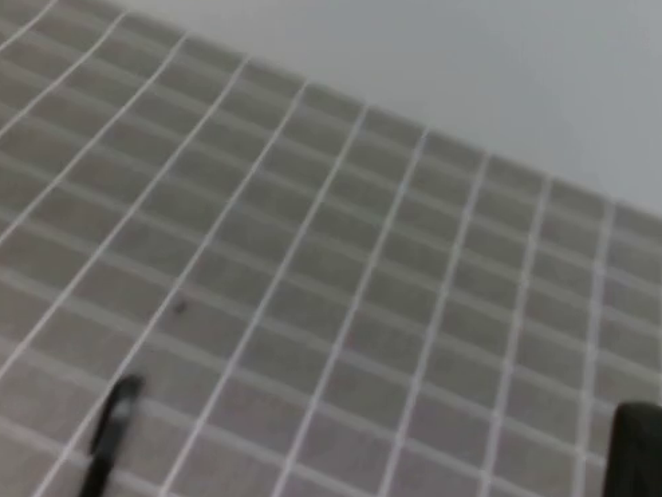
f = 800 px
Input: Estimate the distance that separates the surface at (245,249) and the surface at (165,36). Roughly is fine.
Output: 17cm
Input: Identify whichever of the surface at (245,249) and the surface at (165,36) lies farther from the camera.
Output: the surface at (165,36)
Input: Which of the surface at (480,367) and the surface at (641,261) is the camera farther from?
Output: the surface at (641,261)
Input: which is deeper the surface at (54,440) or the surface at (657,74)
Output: the surface at (657,74)
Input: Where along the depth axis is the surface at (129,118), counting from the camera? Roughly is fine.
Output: 44cm
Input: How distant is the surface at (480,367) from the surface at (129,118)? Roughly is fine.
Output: 23cm
